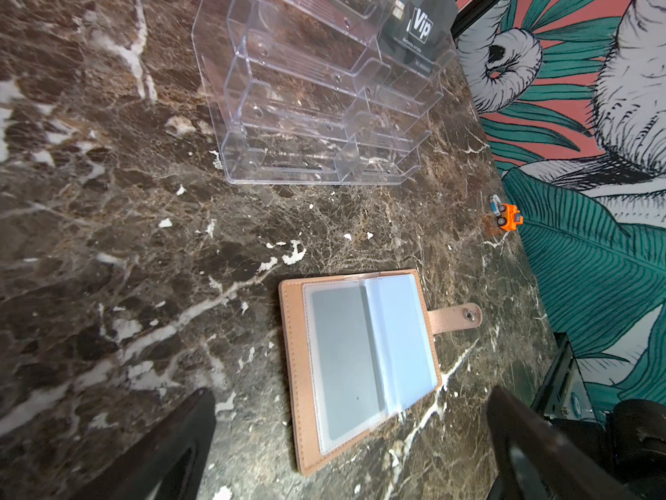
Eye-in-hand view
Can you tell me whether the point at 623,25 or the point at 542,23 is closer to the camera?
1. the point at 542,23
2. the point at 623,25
2. the point at 623,25
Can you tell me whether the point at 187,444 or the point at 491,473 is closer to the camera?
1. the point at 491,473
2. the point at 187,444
2. the point at 187,444
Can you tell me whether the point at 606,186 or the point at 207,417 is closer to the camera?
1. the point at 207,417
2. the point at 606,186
1. the point at 207,417
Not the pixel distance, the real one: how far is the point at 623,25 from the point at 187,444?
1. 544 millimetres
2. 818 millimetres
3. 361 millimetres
2. 818 millimetres
